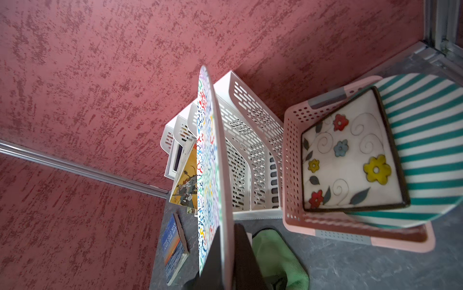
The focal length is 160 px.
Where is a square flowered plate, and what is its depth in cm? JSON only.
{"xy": [352, 174], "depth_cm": 31.2}
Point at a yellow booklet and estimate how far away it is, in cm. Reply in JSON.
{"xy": [184, 193], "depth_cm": 44.8}
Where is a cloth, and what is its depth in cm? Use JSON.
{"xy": [278, 263], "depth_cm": 37.3}
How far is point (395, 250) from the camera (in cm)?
27.7
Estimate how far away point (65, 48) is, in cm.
37.8
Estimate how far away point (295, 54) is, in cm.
41.2
